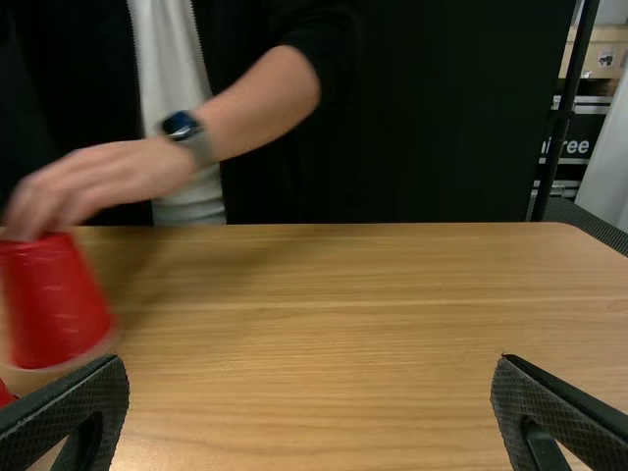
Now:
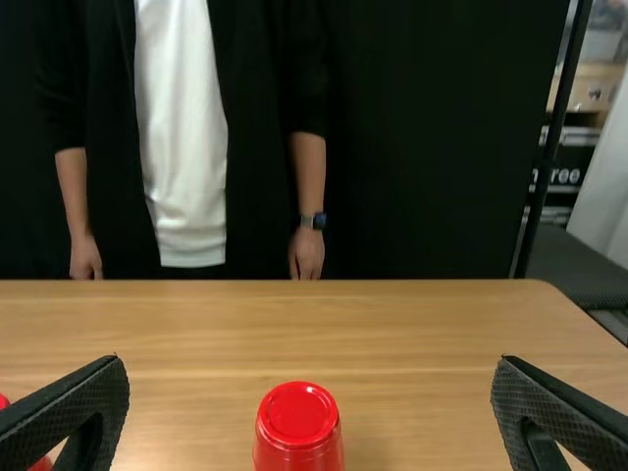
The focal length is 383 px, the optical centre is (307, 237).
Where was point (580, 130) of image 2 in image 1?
[590, 98]
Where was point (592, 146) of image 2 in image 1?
[602, 115]
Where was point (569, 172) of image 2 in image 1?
[578, 143]
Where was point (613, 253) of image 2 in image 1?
[623, 226]
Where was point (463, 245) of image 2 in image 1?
[474, 197]
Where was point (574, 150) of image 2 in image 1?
[585, 120]
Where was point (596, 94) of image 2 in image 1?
[607, 60]
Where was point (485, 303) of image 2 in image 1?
[502, 243]
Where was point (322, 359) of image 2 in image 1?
[325, 293]
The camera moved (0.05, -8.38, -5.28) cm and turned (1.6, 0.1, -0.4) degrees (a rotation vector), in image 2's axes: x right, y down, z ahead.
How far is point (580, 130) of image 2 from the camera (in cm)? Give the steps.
Match in image 1: (590, 98)
Lens distortion: small
With the camera's turn undone = (590, 98) rotated by (-1.6, -0.1, 0.4) degrees = (587, 112)
Disparity in y = 112 − 130 = -18 px
Pixels from centre = 112 − 237 = -125 px
Depth = (focal length × move down − pixels from centre × move ahead) ÷ disparity = (383 × (-8.38) − (-125) × (-5.28)) ÷ (-18) = (-3209.54 − 660) ÷ (-18) = -3869.54 ÷ (-18) = 215.0 cm
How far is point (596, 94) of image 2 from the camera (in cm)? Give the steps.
Match in image 1: (607, 60)
Lens distortion: small
With the camera's turn undone = (607, 60) rotated by (-1.6, -0.1, 0.4) degrees = (603, 75)
Disparity in y = 75 − 94 = -19 px
Pixels from centre = 75 − 237 = -162 px
Depth = (focal length × move down − pixels from centre × move ahead) ÷ disparity = (383 × (-8.38) − (-162) × (-5.28)) ÷ (-19) = (-3209.54 − 855.36) ÷ (-19) = -4064.9 ÷ (-19) = 213.9 cm
